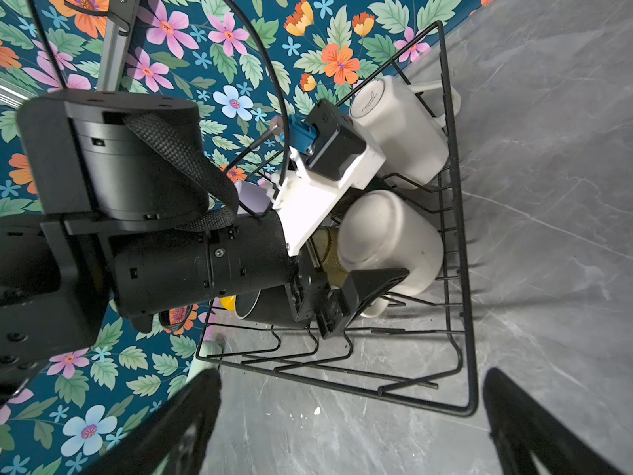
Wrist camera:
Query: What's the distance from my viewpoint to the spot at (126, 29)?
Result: 19.1 inches
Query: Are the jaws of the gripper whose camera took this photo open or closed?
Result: The gripper is open, with its dark jaws wide apart at the bottom edge.
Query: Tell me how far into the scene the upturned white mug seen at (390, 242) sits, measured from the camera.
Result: 9.0 inches
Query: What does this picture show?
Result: A black robot arm reaches over a black wire rack holding white mugs and other items, on a grey marbled surface beside a colourful floral pattern.
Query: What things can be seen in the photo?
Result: Robot arm, wire rack, white mugs, cables, floral-patterned covering, grey marbled surface, gripper jaws
